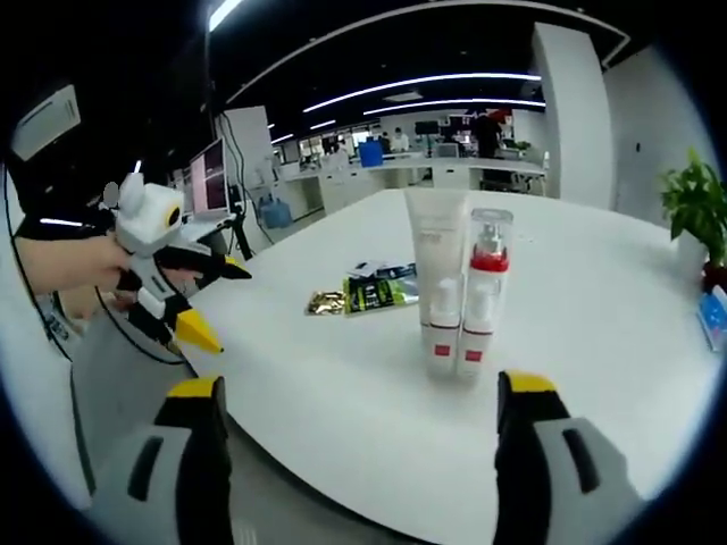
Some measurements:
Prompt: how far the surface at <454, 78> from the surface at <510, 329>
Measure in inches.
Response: 201 inches

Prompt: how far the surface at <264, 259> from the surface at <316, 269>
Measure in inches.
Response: 8 inches

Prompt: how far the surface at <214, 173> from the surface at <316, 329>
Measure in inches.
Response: 24 inches

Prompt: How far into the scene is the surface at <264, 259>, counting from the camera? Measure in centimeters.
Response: 62 centimeters

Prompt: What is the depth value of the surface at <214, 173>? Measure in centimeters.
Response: 59 centimeters

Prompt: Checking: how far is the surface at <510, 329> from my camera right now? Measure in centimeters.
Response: 27 centimeters

